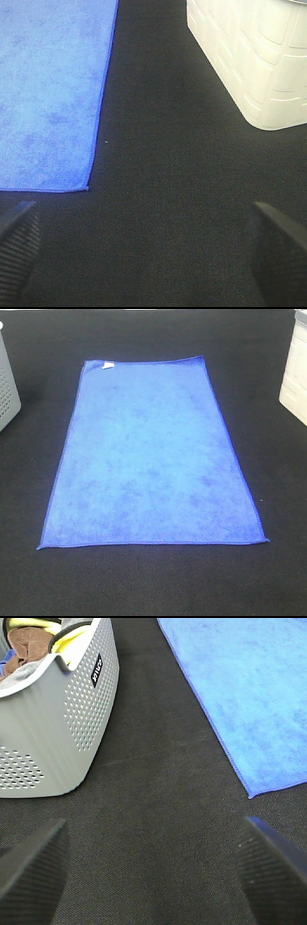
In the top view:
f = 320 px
Could you estimate how far the cream ribbed plastic bin @ <271, 64> is from the fingertips of the gripper in cm? Just the number.
26.9

